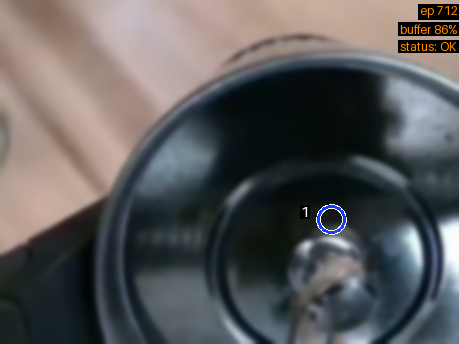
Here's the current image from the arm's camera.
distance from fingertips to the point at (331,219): 2.6 cm
